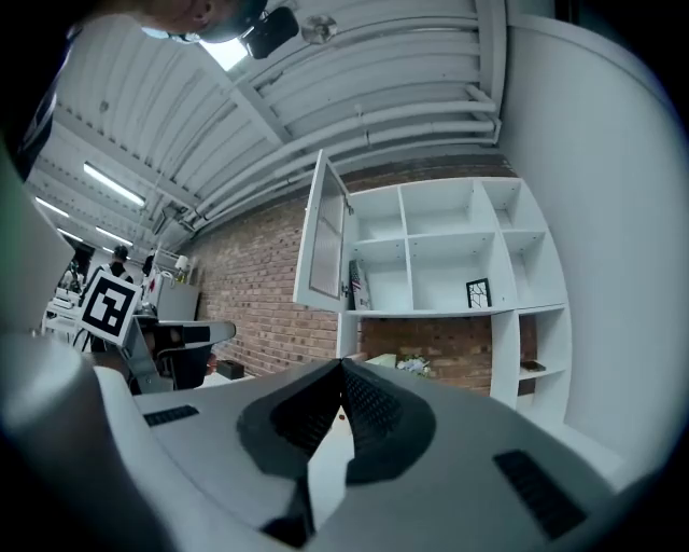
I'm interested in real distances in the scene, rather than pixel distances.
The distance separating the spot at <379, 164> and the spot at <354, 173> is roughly 23 cm.
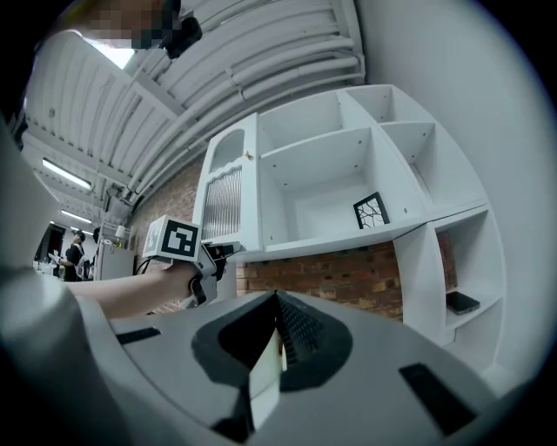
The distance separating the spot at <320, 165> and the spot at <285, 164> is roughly 14 cm.
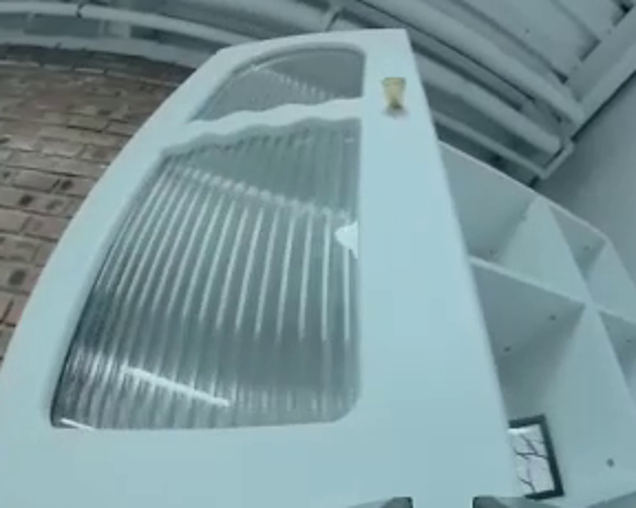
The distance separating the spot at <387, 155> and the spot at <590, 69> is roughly 167 cm.
